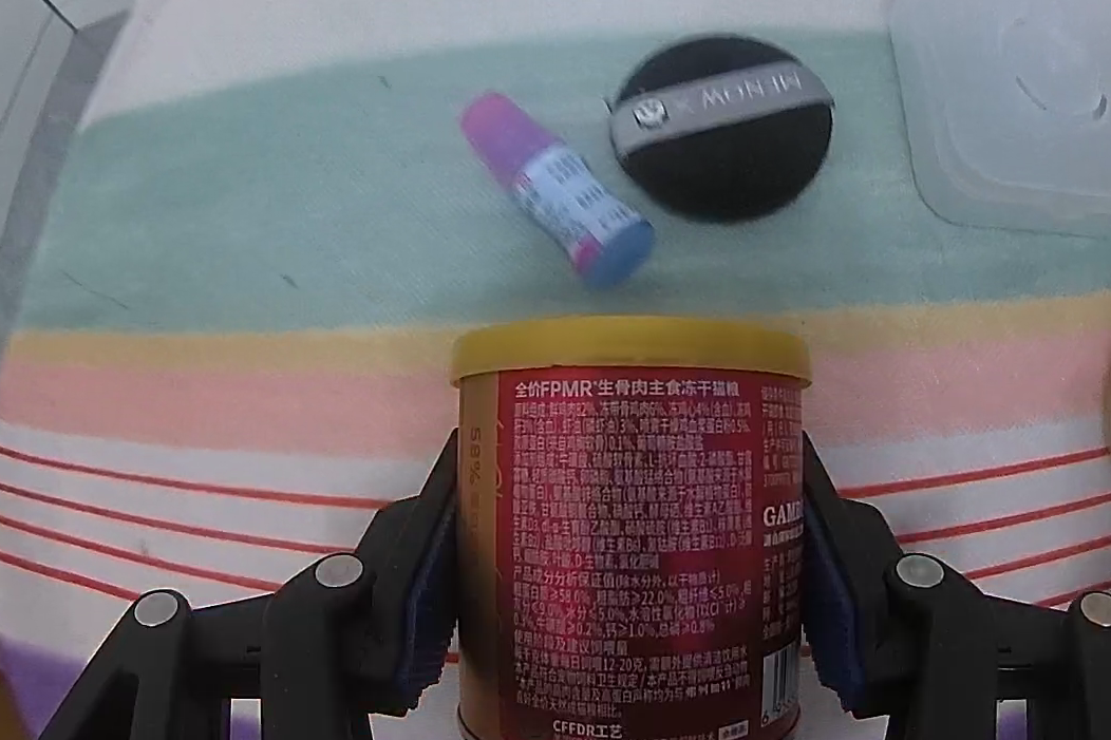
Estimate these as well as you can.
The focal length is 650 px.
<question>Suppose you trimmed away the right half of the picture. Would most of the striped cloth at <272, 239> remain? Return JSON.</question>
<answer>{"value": "yes"}</answer>
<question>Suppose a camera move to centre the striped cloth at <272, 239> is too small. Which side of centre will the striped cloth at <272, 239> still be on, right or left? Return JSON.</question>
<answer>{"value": "left"}</answer>
